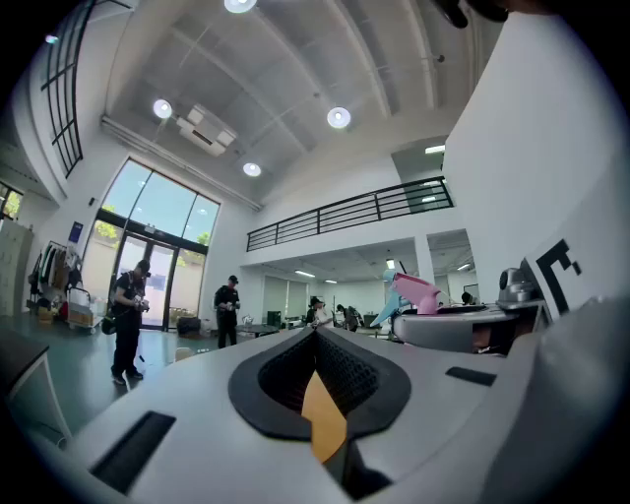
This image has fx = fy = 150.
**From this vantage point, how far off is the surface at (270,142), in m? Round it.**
Approximately 3.51 meters.

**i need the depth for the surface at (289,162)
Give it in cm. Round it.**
Approximately 429 centimeters.

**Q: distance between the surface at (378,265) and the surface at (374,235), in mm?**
Approximately 2079 millimeters.

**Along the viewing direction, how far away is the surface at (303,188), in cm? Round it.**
Approximately 402 centimeters.

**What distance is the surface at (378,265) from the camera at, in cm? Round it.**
Approximately 434 centimeters.

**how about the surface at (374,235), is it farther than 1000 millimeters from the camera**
Yes.

